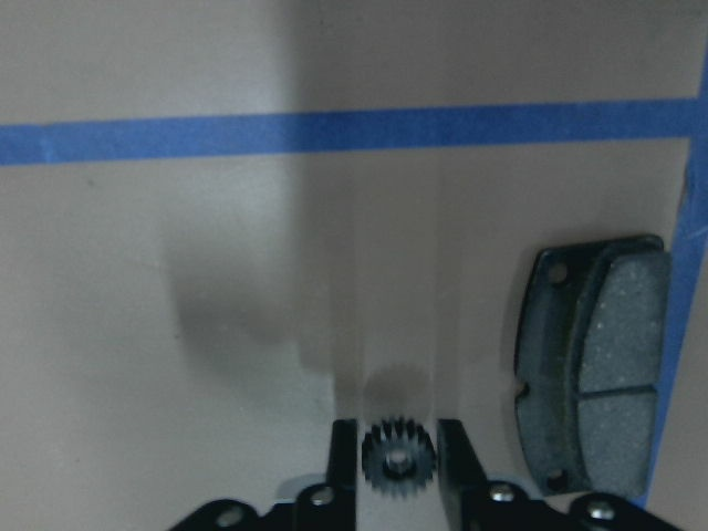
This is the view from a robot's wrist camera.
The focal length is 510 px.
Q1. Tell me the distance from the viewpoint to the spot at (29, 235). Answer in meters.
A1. I'd estimate 0.136 meters.

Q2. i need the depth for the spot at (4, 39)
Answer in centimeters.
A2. About 11.9 centimeters from the camera.

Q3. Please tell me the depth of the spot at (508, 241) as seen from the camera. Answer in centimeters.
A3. Approximately 14.4 centimeters.

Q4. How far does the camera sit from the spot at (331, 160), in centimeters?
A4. I'd estimate 13.3 centimeters.

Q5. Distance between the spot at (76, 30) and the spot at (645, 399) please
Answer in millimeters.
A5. 182 millimeters

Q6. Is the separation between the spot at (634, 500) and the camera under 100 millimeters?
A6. nope

